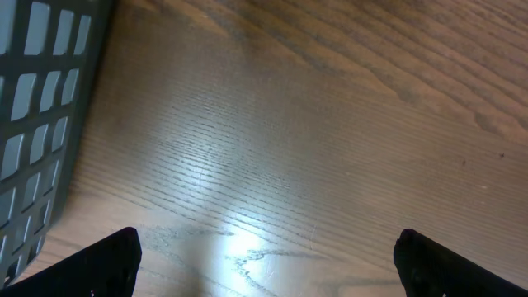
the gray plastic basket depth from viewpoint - 15 centimeters
